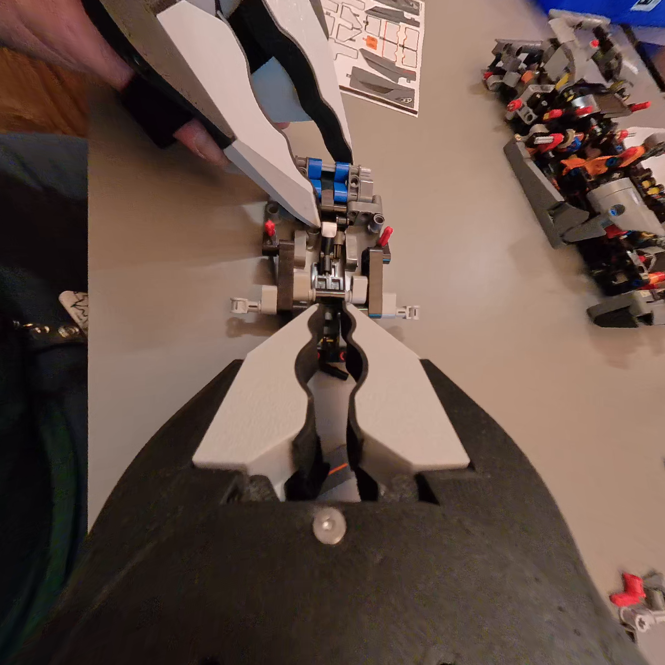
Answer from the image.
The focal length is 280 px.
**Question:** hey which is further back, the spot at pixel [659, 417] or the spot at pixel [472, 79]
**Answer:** The spot at pixel [472, 79].

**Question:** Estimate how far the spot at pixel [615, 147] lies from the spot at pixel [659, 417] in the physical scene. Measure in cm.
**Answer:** 20.7 cm.

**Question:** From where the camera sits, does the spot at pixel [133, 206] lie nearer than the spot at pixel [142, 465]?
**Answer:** No.

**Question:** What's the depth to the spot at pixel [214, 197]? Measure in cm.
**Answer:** 17.5 cm.

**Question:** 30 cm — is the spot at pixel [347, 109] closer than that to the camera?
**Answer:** Yes.

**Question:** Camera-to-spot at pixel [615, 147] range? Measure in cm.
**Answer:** 21.9 cm.

